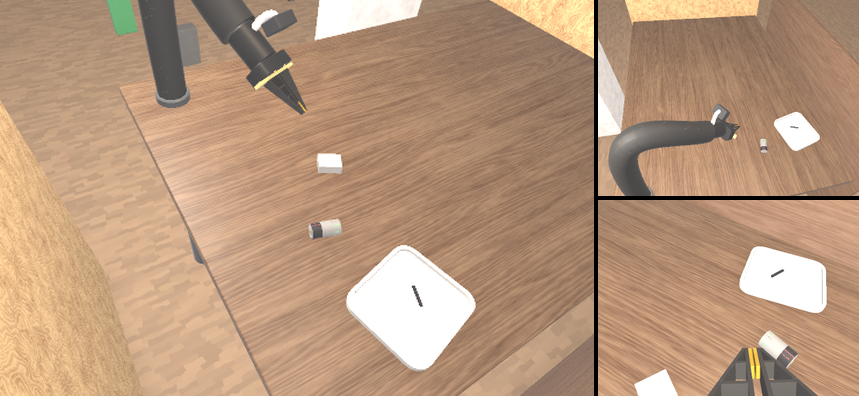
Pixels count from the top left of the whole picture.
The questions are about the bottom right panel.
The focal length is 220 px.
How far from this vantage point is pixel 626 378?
0.33m

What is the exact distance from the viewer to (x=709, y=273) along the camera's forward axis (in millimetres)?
504

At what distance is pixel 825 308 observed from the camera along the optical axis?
1.518 feet

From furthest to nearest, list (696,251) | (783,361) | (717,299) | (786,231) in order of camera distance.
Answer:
(786,231), (696,251), (717,299), (783,361)

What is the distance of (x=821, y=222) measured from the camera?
690mm

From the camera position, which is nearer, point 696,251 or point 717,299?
point 717,299

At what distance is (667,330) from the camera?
15.32 inches

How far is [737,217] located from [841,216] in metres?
0.37

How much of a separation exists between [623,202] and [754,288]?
19.81 inches

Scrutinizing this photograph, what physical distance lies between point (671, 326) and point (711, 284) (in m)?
0.13

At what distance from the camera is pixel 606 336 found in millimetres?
370

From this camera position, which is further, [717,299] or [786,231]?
[786,231]

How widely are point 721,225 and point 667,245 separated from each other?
0.19 metres

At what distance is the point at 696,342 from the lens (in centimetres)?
37.7

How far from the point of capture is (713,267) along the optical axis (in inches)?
20.49

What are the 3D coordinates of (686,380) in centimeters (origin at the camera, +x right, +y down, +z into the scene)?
(-6.3, 12.5, 33.0)

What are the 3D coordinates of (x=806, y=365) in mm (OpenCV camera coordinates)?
(136, 117, 365)
